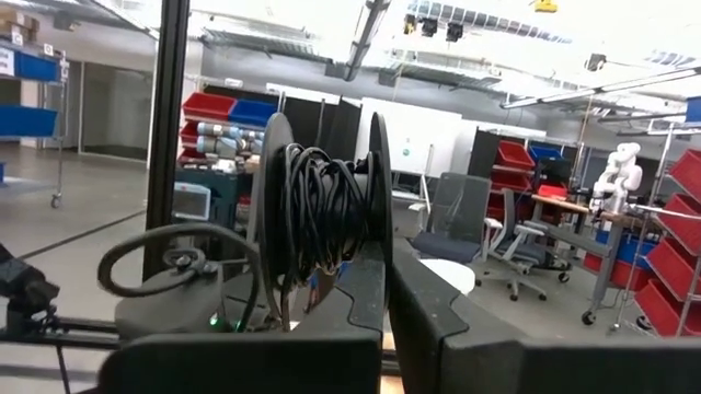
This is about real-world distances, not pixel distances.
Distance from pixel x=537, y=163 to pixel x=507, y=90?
1.52m
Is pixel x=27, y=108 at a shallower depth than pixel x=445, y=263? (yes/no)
no
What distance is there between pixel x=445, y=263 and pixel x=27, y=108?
4.01m
